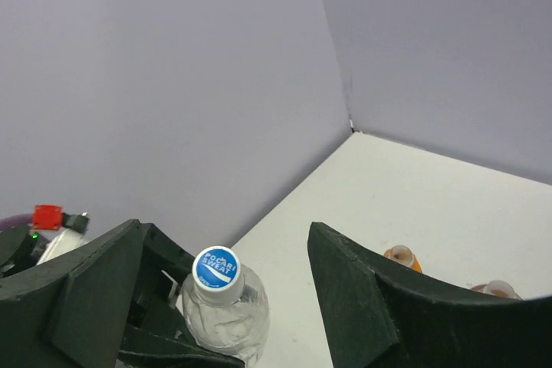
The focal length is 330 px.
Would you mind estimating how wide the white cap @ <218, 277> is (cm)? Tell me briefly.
The breadth of the white cap @ <218, 277> is about 2.7 cm.
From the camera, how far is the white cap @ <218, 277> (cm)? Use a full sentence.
The camera's distance to the white cap @ <218, 277> comes out to 19.3 cm.
